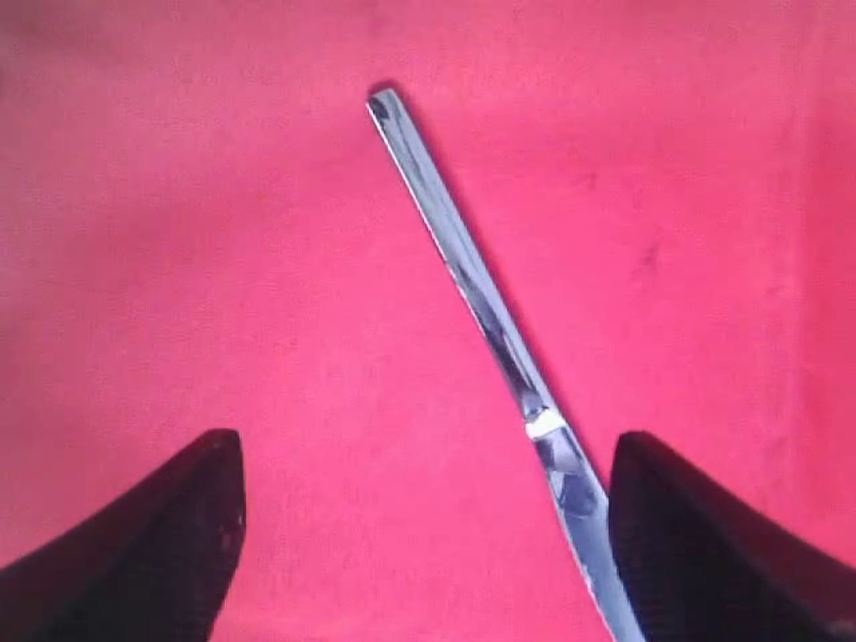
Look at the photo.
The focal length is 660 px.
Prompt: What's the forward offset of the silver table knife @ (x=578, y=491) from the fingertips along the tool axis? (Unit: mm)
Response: The silver table knife @ (x=578, y=491): 56 millimetres.

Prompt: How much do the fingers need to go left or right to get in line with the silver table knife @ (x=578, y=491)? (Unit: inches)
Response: That's 1.8 inches right.

